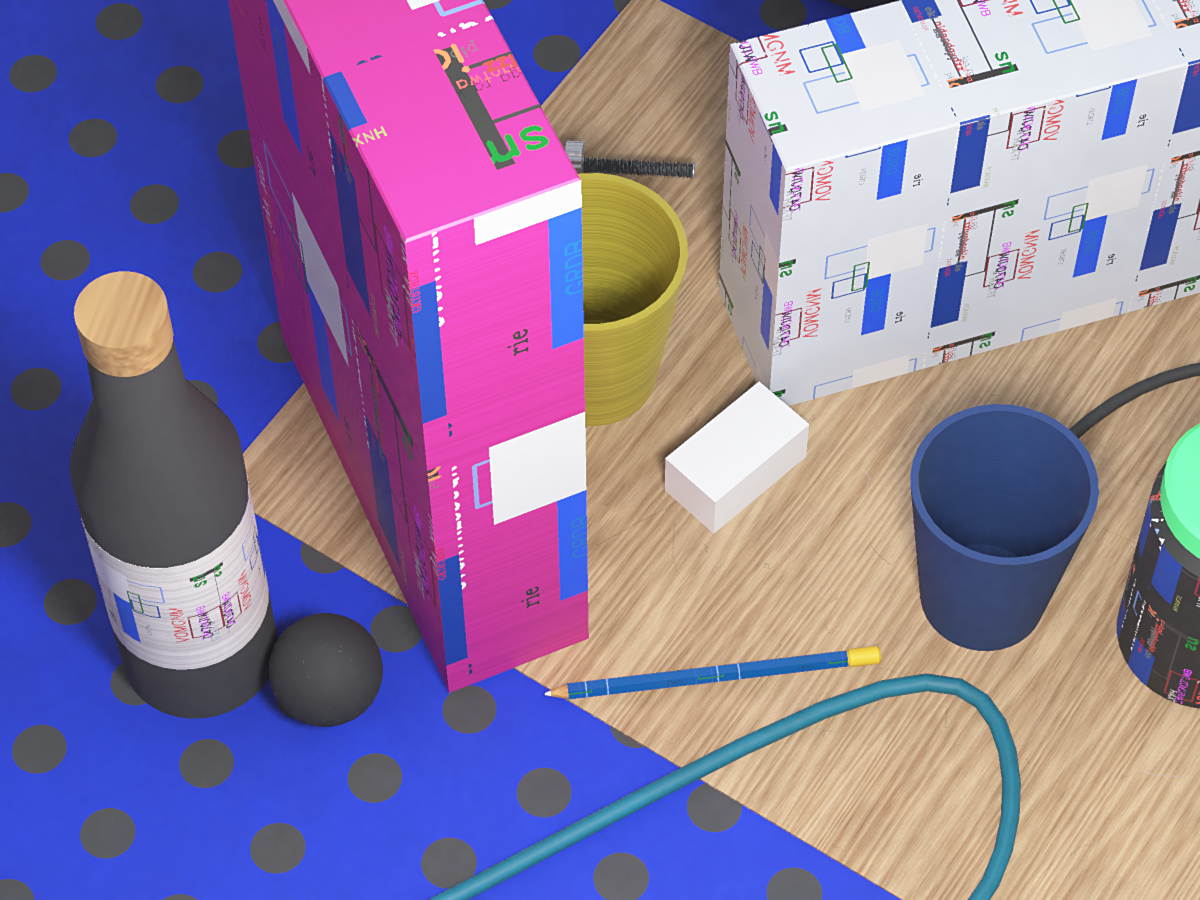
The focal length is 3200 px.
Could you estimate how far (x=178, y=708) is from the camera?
1.21 meters

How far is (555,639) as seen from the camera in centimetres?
121.9

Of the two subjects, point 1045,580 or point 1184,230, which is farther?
point 1184,230

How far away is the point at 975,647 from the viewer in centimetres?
122.5

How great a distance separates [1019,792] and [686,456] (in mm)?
183

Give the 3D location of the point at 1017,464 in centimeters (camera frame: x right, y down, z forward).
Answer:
(15.7, 0.5, 120.7)

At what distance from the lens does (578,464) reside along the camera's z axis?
1.12 meters

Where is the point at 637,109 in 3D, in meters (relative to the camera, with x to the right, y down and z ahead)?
(0.016, -0.145, 1.367)

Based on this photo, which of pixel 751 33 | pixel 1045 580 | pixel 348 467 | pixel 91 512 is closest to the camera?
pixel 91 512

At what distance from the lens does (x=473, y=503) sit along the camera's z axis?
111.1cm

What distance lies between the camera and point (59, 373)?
129.8 centimetres

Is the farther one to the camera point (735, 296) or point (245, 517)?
point (735, 296)

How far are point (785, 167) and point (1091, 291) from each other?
193 mm

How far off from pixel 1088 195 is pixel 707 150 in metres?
0.19

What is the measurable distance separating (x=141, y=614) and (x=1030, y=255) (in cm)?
37.2

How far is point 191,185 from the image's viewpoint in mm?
1348

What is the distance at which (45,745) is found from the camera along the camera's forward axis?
1210 mm
